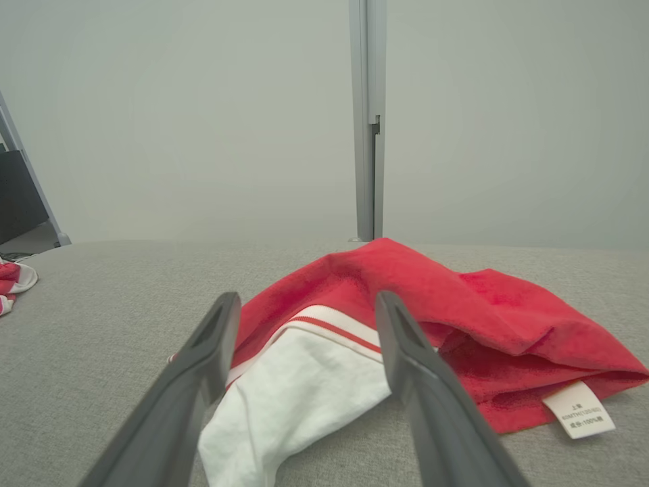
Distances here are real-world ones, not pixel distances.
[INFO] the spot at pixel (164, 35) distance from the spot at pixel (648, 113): 89 cm
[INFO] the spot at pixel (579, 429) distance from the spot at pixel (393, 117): 59 cm
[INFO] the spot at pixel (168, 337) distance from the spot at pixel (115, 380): 5 cm
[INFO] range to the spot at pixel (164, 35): 70 cm
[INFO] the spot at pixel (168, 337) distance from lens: 28 cm
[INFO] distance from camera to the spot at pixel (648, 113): 55 cm
